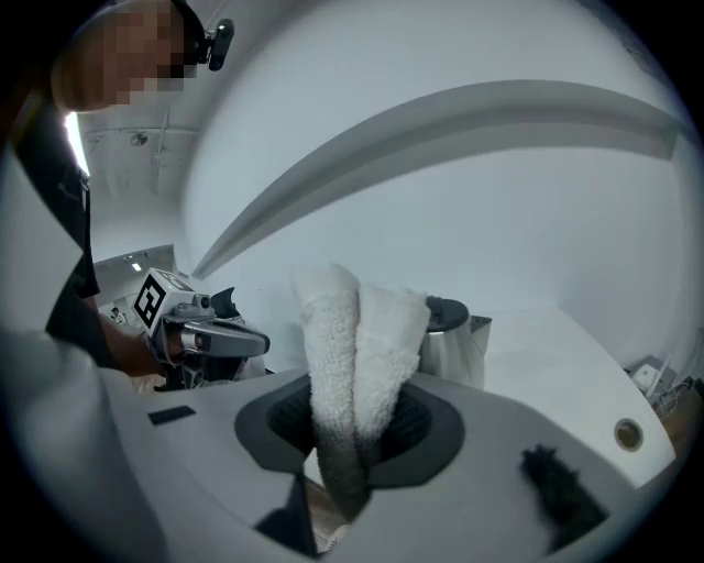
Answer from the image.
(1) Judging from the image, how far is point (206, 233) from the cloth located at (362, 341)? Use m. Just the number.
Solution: 1.941
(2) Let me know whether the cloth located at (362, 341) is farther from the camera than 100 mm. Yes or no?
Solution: No.
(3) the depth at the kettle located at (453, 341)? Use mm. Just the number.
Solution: 150
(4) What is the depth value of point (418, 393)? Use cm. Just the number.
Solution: 6.5
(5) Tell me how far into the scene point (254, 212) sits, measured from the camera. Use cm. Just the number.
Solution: 90.7
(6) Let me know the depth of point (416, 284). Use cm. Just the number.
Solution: 60.1
